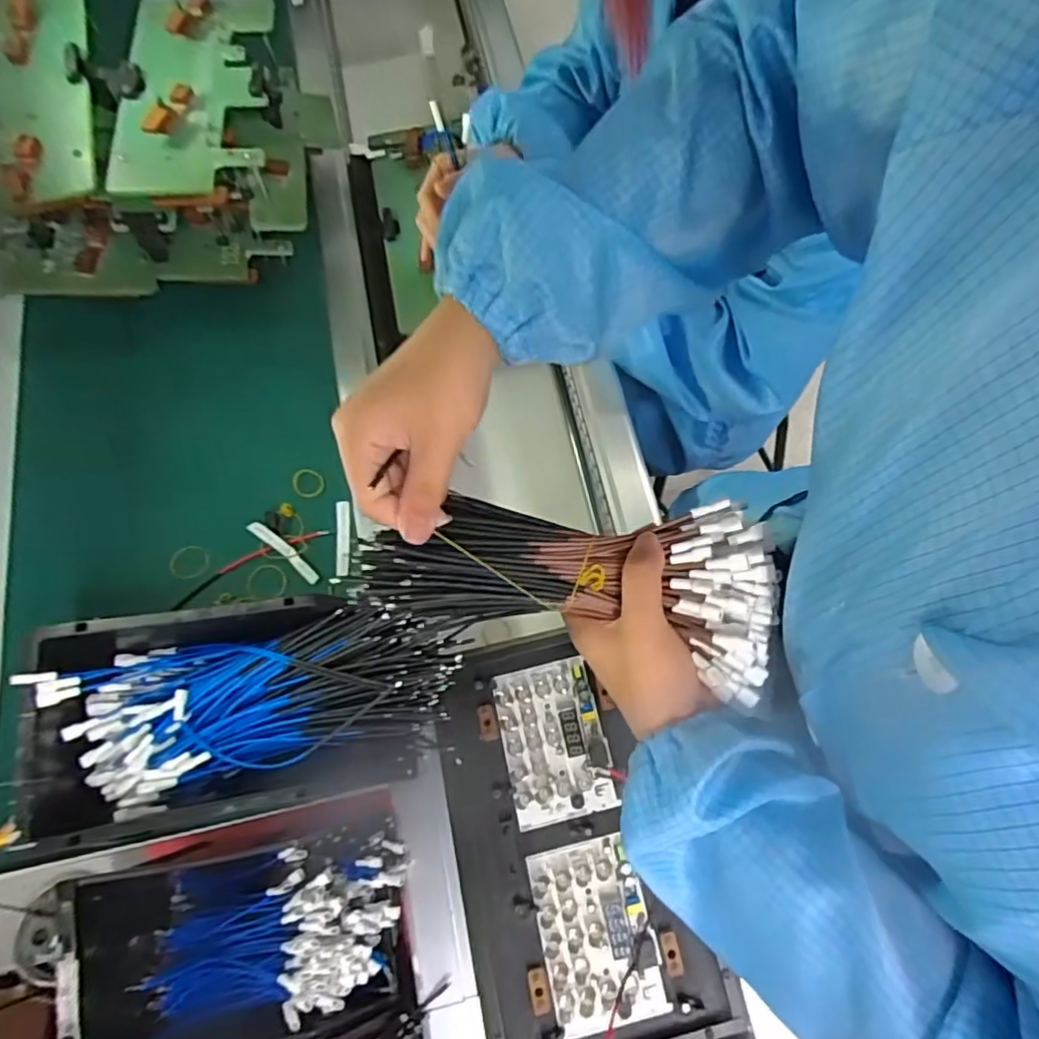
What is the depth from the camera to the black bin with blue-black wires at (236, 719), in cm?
46.4
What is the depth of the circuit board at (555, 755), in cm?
55.9
